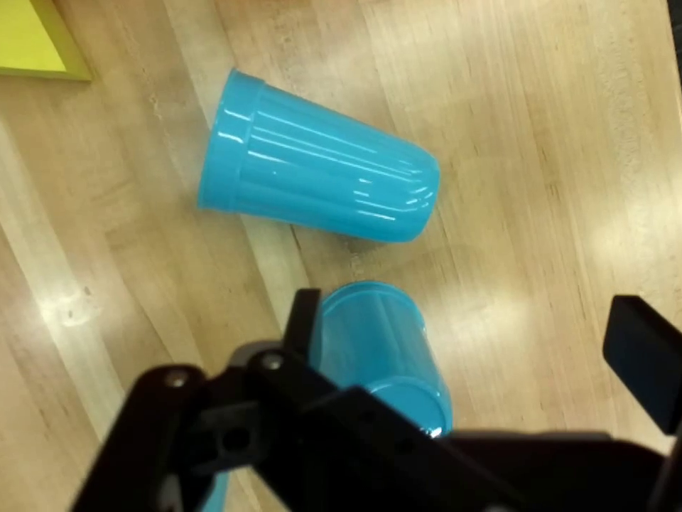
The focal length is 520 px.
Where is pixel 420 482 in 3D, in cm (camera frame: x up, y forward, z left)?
(-3.2, 7.4, -1.1)

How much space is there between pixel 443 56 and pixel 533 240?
13.2cm

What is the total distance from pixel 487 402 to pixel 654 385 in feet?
0.777

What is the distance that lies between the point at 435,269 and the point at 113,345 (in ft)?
0.690

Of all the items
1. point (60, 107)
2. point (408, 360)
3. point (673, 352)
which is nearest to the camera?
point (673, 352)

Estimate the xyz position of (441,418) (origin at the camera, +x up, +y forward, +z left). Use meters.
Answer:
(-0.071, 0.226, -0.044)

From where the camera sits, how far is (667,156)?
0.335 metres

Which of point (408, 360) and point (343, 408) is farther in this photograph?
point (408, 360)

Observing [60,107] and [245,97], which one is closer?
[245,97]

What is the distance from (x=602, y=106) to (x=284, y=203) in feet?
0.718

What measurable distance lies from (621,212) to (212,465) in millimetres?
323

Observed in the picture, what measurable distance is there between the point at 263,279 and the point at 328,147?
11.0 cm

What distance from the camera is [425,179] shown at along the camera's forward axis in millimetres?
278

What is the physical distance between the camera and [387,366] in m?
0.232

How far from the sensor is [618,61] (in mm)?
324

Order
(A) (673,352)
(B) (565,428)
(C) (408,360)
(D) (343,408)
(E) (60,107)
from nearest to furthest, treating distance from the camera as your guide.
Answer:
(D) (343,408) < (A) (673,352) < (C) (408,360) < (E) (60,107) < (B) (565,428)

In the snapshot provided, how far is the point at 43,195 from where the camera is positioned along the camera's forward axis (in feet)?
1.056

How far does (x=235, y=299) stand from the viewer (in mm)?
335

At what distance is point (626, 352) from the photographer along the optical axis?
0.144 m

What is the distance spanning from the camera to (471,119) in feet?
1.075

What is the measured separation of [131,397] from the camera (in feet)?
0.333

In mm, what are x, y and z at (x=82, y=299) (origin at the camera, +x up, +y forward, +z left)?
(-27, 331, 159)

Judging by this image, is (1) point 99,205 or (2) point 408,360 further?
(1) point 99,205
